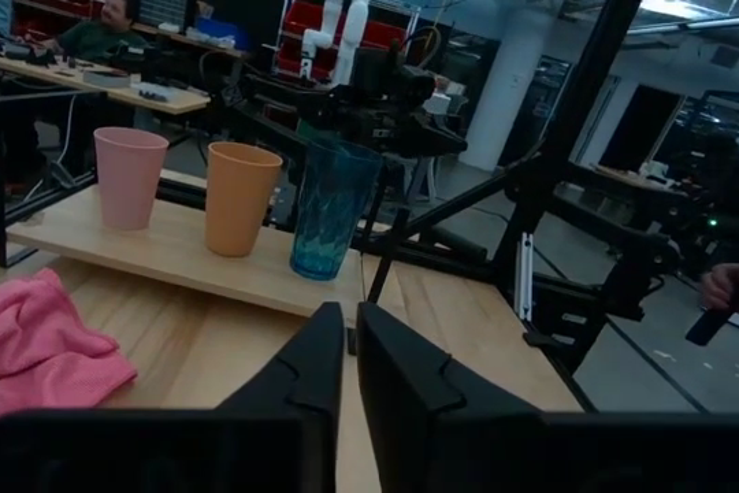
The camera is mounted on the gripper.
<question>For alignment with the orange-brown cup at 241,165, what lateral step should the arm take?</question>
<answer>About 9.2 centimeters to the left.</answer>
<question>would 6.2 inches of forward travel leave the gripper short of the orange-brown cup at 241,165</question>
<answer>yes</answer>
